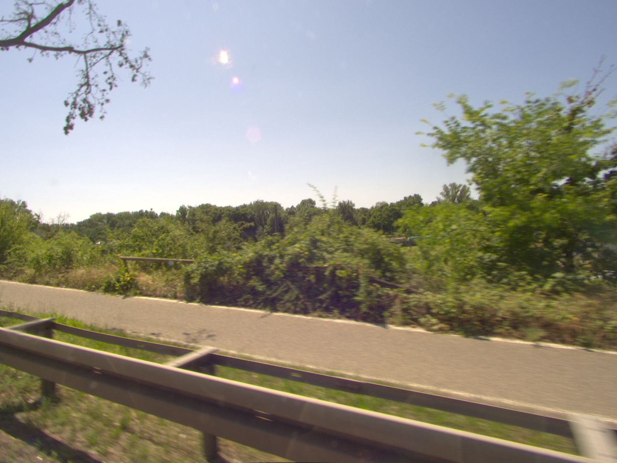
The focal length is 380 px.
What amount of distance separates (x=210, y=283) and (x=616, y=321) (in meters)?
6.16

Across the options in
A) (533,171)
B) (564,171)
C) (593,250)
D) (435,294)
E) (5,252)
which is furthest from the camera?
(5,252)

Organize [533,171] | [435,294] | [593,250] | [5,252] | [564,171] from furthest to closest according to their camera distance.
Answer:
[5,252]
[593,250]
[533,171]
[564,171]
[435,294]

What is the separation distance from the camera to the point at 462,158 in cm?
713

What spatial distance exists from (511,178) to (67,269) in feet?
35.0

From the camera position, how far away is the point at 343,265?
600cm

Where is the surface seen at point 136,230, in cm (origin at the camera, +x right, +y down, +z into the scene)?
(-492, -2, 1057)

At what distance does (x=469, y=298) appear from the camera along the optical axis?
17.6 ft

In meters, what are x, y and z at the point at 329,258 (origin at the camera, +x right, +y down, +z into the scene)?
(0.34, 0.43, 6.30)

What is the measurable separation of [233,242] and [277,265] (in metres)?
4.12

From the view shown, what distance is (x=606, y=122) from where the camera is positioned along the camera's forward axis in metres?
6.32

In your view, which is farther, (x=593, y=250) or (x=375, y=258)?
(x=593, y=250)

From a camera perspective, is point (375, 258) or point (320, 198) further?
point (320, 198)

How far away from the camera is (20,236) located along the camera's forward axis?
14.3 meters

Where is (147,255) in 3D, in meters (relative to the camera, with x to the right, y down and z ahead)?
(-4.26, 0.61, 9.75)

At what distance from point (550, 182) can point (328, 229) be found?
3.95 metres

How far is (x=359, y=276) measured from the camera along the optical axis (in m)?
5.95

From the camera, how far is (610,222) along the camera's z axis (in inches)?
221

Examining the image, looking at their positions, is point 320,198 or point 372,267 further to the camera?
point 320,198

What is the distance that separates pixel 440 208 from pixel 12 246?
14785 millimetres

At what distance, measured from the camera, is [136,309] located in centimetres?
675

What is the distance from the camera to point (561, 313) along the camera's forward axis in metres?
4.64

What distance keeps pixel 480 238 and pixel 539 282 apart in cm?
164
